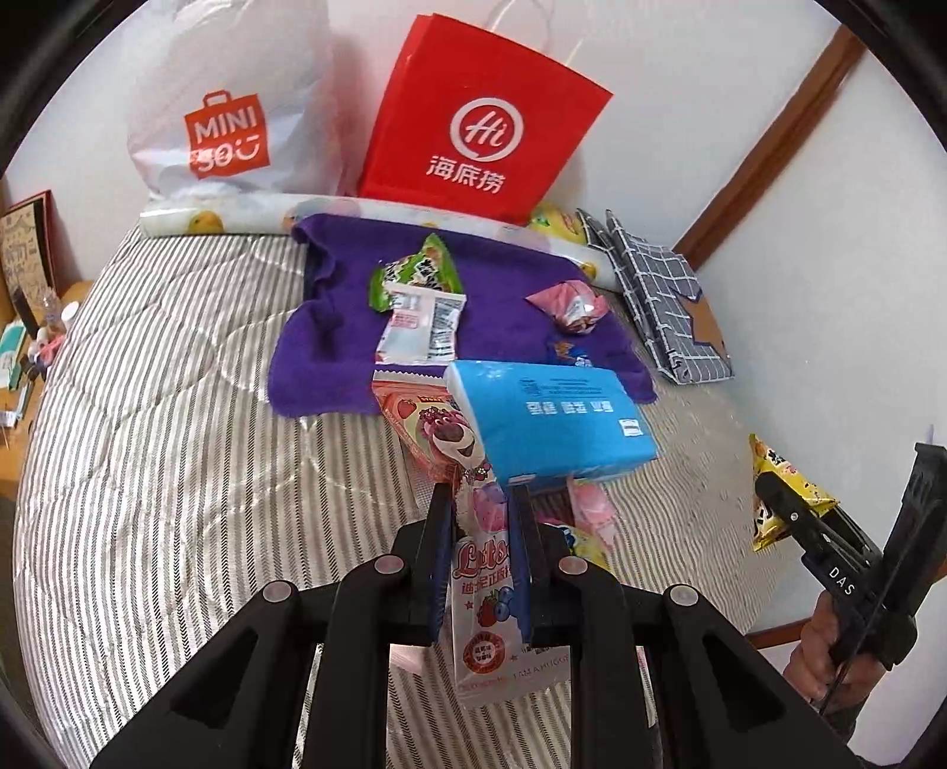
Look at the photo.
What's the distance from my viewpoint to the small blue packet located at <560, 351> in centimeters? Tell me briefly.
Somewhere near 35 centimetres.
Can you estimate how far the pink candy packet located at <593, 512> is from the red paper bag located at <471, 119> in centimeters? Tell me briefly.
41 centimetres or so.
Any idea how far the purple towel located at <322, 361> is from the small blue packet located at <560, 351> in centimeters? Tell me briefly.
Estimated: 23 centimetres.
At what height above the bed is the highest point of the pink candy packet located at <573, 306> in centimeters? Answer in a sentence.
Its top is 6 centimetres up.
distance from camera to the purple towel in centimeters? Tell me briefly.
Depth: 21 centimetres.
